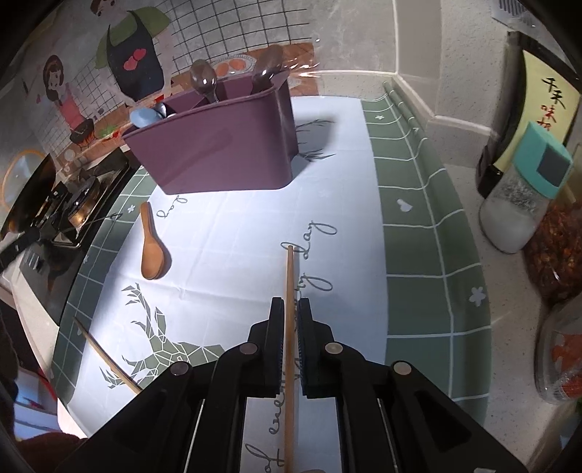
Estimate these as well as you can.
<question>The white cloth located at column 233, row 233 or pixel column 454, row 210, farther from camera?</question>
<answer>The white cloth located at column 233, row 233</answer>
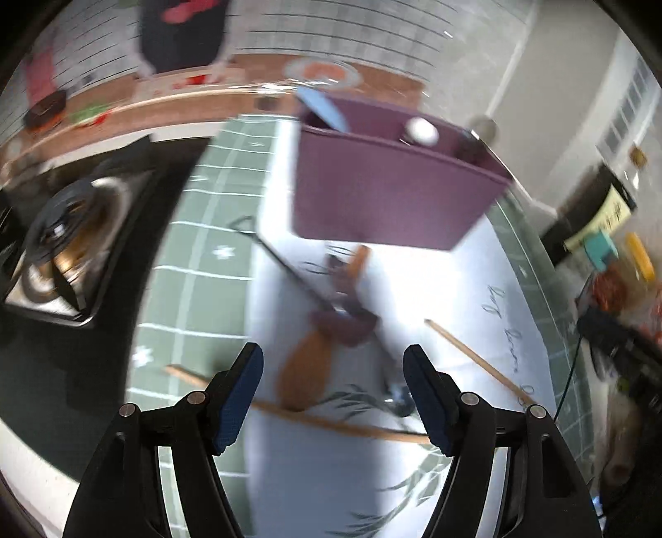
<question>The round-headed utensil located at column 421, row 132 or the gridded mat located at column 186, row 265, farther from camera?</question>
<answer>The gridded mat</answer>
